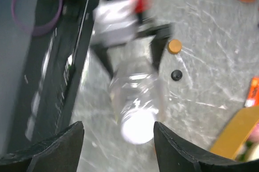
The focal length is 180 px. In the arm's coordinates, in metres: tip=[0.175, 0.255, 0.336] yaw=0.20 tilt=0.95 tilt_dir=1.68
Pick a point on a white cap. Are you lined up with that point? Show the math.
White cap: pixel (138, 127)
Spot straight below the gripper: (108, 119)
Offset right in the picture ≈ 0.027 m
Offset up in the picture ≈ -0.003 m
Picture right, in the arm's axes = (cos(yaw), sin(yaw)) = (cos(0.20), sin(0.20)) = (0.980, 0.199)
Picture up, in the arm's axes = (-sin(yaw), cos(yaw)) = (-0.199, 0.980)
Move = offset right × picture right + offset up × picture up = 0.027 × (0.980, 0.199) + (-0.003) × (-0.199, 0.980) = (0.027, 0.002) m
Goal = tip + move = (0.175, 0.255) + (0.027, 0.002) = (0.202, 0.257) m
Distance to move = √(0.027² + 0.002²) = 0.027 m
Lined up (within 0.02 m)? 0.027 ≥ 0.02, so no
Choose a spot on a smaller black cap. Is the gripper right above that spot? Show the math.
Smaller black cap: pixel (176, 75)
Spot straight below the gripper: (108, 119)
Offset right in the picture ≈ 0.190 m
Offset up in the picture ≈ 0.125 m
Picture right, in the arm's axes = (cos(yaw), sin(yaw)) = (cos(0.20), sin(0.20)) = (0.980, 0.199)
Picture up, in the arm's axes = (-sin(yaw), cos(yaw)) = (-0.199, 0.980)
Move = offset right × picture right + offset up × picture up = 0.190 × (0.980, 0.199) + 0.125 × (-0.199, 0.980) = (0.161, 0.160) m
Goal = tip + move = (0.175, 0.255) + (0.161, 0.160) = (0.336, 0.415) m
Distance to move = √(0.161² + 0.160²) = 0.227 m
Lined up (within 0.02 m)? 0.227 ≥ 0.02, so no
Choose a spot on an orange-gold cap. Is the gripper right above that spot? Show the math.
Orange-gold cap: pixel (174, 46)
Spot straight below the gripper: (108, 119)
Offset right in the picture ≈ 0.184 m
Offset up in the picture ≈ 0.210 m
Picture right, in the arm's axes = (cos(yaw), sin(yaw)) = (cos(0.20), sin(0.20)) = (0.980, 0.199)
Picture up, in the arm's axes = (-sin(yaw), cos(yaw)) = (-0.199, 0.980)
Move = offset right × picture right + offset up × picture up = 0.184 × (0.980, 0.199) + 0.210 × (-0.199, 0.980) = (0.139, 0.242) m
Goal = tip + move = (0.175, 0.255) + (0.139, 0.242) = (0.314, 0.497) m
Distance to move = √(0.139² + 0.242²) = 0.279 m
Lined up (within 0.02 m)? 0.279 ≥ 0.02, so no
